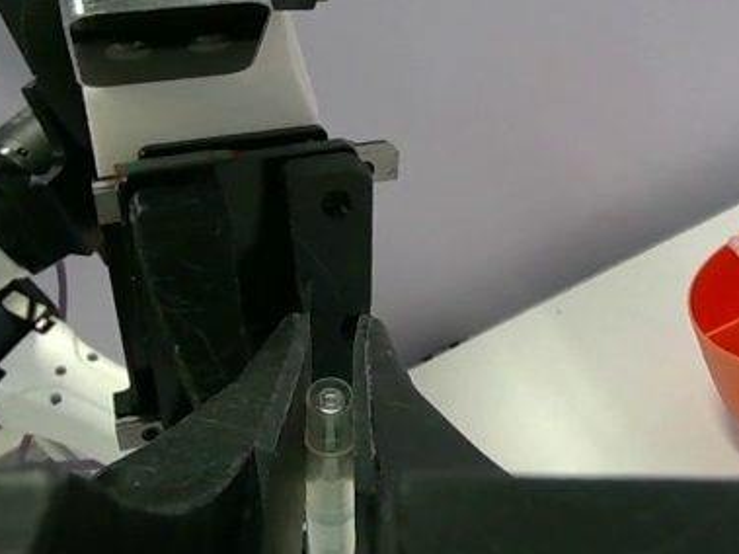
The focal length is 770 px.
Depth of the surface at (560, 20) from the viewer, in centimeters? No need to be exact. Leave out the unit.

65

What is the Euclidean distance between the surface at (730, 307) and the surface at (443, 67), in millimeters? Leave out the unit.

303

